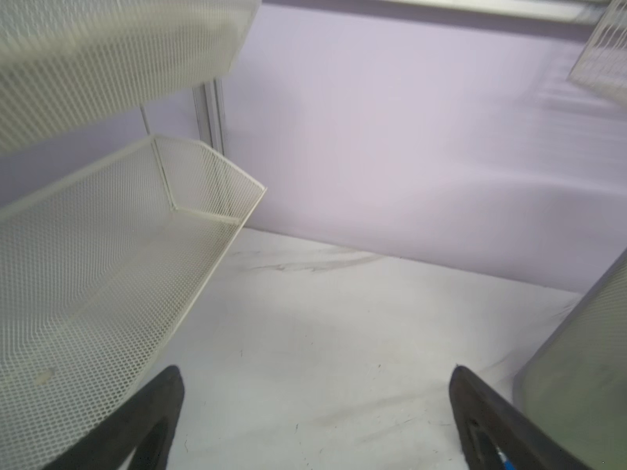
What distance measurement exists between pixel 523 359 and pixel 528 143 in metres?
0.30

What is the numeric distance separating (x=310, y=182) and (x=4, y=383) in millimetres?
425

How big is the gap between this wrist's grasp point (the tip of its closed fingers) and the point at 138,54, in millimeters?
164

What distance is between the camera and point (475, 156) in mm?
419

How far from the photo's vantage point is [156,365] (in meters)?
0.35

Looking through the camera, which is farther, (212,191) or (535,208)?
(535,208)

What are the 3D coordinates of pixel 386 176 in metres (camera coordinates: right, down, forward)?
(0.130, -0.098, 0.468)

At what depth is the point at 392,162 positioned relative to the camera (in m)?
0.45

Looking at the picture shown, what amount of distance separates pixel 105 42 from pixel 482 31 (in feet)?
1.35

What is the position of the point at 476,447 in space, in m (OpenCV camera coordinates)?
(0.050, 0.061, 0.081)

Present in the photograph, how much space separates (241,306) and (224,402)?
13.0cm

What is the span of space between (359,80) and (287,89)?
11.4cm

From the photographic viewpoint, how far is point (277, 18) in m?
0.37

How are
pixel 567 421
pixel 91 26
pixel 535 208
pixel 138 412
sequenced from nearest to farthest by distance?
pixel 138 412 → pixel 91 26 → pixel 567 421 → pixel 535 208

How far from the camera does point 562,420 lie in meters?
0.26

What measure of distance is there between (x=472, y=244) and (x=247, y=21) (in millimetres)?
499

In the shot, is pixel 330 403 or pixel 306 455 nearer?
pixel 306 455

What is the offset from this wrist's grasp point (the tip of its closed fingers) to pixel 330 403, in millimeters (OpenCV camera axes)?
(20, 143, 231)

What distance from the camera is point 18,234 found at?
7.79 inches

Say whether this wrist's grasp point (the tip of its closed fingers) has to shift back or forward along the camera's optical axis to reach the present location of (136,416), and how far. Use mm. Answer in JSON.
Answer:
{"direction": "back", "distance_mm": 22}

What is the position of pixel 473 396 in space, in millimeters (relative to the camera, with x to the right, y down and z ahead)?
(50, 47, 81)

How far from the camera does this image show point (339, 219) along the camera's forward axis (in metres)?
0.54

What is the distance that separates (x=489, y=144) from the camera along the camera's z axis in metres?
0.40

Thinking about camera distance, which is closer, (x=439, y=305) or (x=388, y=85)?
(x=388, y=85)

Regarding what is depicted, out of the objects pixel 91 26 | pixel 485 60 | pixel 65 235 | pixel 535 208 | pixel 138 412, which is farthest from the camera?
pixel 535 208

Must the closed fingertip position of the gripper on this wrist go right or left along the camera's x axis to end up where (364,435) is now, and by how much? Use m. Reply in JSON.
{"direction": "right", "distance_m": 0.058}

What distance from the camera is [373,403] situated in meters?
0.33
